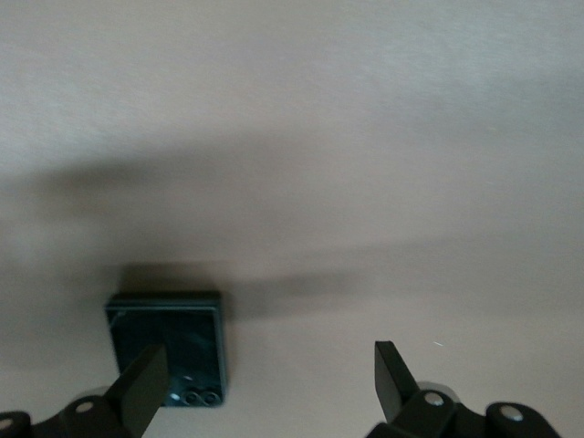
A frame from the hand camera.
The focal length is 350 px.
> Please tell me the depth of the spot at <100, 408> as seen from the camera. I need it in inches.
I'd say 4.0 inches.
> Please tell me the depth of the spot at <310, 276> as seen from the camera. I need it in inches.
I'd say 9.0 inches.
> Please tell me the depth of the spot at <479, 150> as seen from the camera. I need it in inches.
I'd say 8.0 inches.
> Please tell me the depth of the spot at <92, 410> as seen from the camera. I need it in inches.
I'd say 4.0 inches.
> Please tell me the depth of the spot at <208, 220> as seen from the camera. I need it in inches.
I'd say 8.7 inches.
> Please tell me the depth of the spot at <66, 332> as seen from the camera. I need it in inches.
I'd say 9.7 inches.
